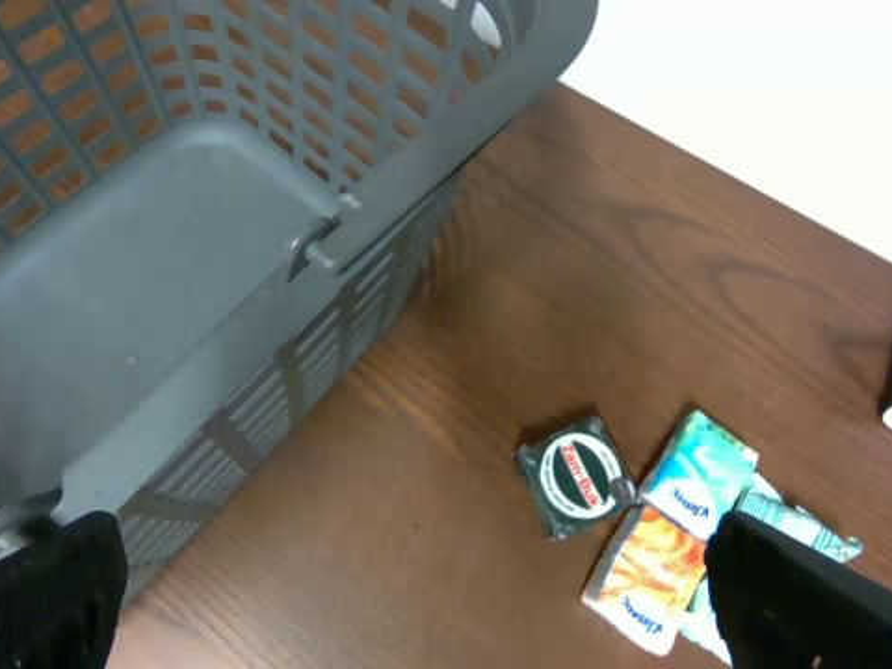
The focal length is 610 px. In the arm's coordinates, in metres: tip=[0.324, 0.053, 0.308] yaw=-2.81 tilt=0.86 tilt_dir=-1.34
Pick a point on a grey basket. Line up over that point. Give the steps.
Grey basket: pixel (207, 149)
Going straight down, the gripper lands at: (352, 581)
Offset right in the picture ~ -0.126 m
Offset up in the picture ~ 0.310 m
Picture right, in the arm's axes = (cos(yaw), sin(yaw)) = (cos(-2.81), sin(-2.81)) = (-0.946, -0.326)
Picture up, in the arm's axes = (-sin(yaw), cos(yaw)) = (0.326, -0.946)
Move = offset right * picture right + offset up * picture up = -0.126 * (-0.946, -0.326) + 0.310 * (0.326, -0.946) = (0.220, -0.252) m
Goal = tip + move = (0.324, 0.053) + (0.220, -0.252) = (0.544, -0.199) m
Length of the move = sqrt(0.220**2 + (-0.252)**2) = 0.335 m
Already lined up (within 0.02 m)? 0.335 >= 0.02, so no
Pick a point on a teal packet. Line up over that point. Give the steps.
Teal packet: pixel (694, 485)
Going straight down, the gripper lands at: (352, 581)
Offset right in the picture ~ 0.221 m
Offset up in the picture ~ 0.059 m
Picture right, in the arm's axes = (cos(yaw), sin(yaw)) = (cos(-2.81), sin(-2.81)) = (-0.946, -0.326)
Picture up, in the arm's axes = (-sin(yaw), cos(yaw)) = (0.326, -0.946)
Move = offset right * picture right + offset up * picture up = 0.221 * (-0.946, -0.326) + 0.059 * (0.326, -0.946) = (-0.190, -0.128) m
Goal = tip + move = (0.324, 0.053) + (-0.190, -0.128) = (0.134, -0.075) m
Length of the move = sqrt((-0.190)**2 + (-0.128)**2) = 0.229 m
Already lined up (within 0.02 m)? 0.229 >= 0.02, so no
